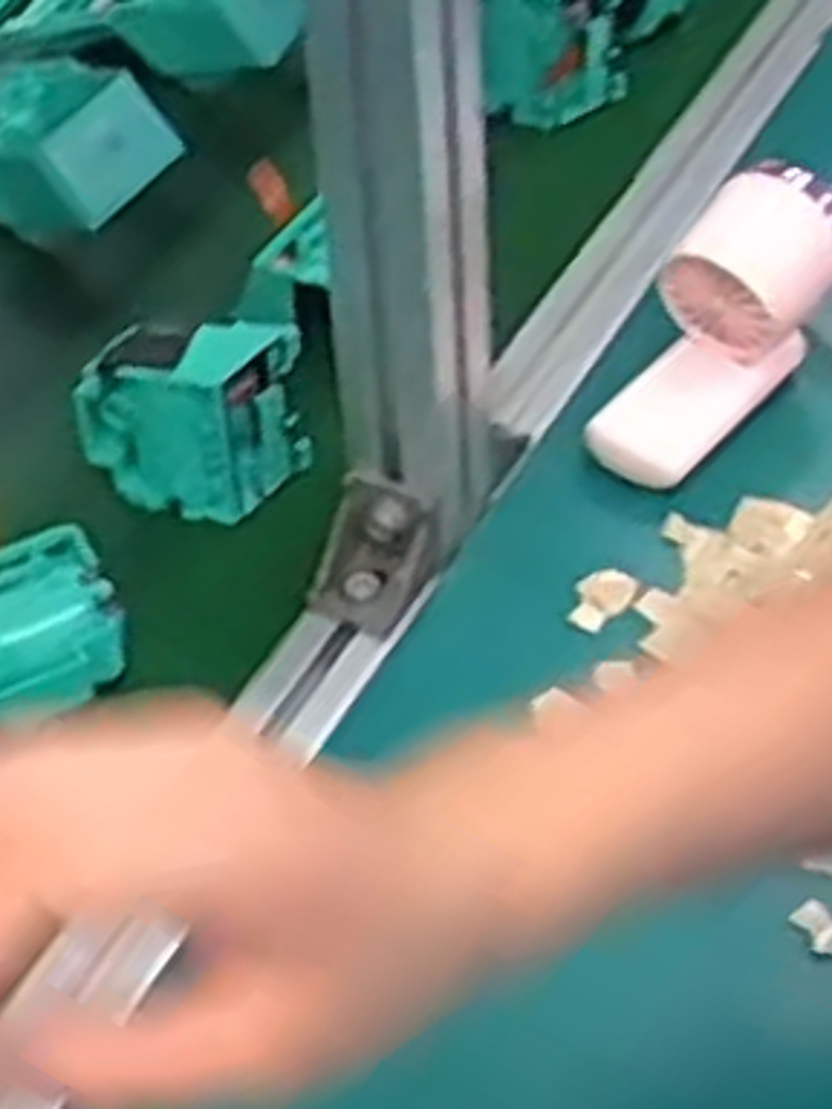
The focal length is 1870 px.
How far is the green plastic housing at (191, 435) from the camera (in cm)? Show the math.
Endpoints: (78, 437), (309, 437)
True size ≈ 9.1 cm
Size in the image = 309 − 78 = 231 px
Depth = focal length × true size ÷ size in the image = 1870 × 9.1 ÷ 231 = 73.7 cm
